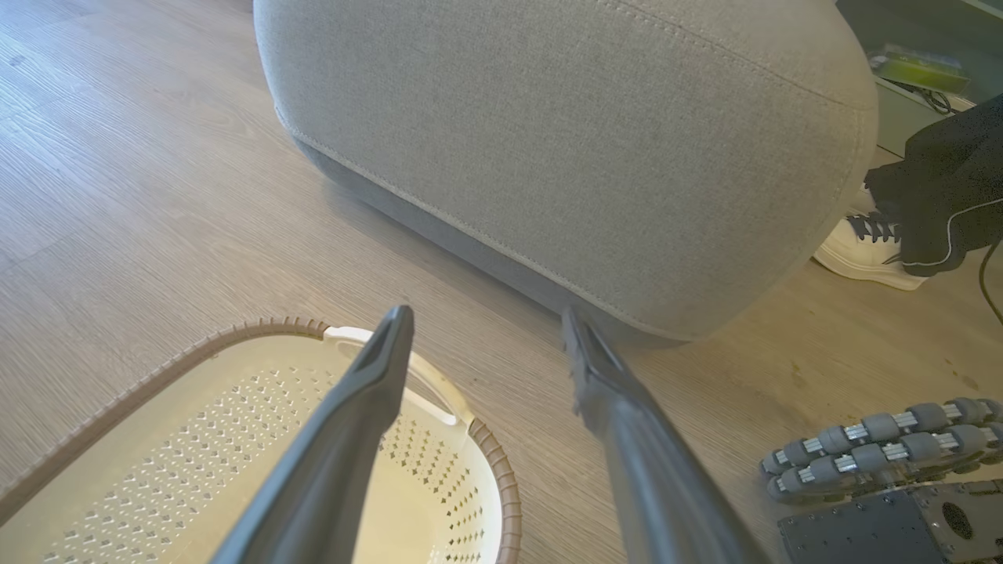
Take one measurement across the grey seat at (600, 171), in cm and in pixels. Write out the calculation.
Real span ≈ 51.9 cm
Edge pixels: (324, 171), (864, 171)
Span in the image = 864 − 324 = 540 px
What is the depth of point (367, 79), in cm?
34.6
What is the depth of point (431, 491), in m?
0.33
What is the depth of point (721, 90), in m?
0.24
